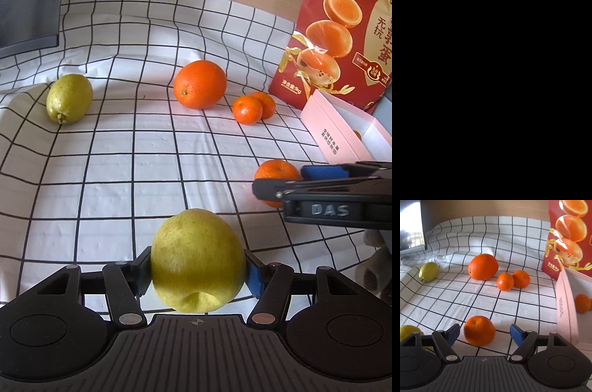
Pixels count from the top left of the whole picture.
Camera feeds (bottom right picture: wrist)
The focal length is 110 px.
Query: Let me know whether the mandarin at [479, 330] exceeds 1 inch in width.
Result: yes
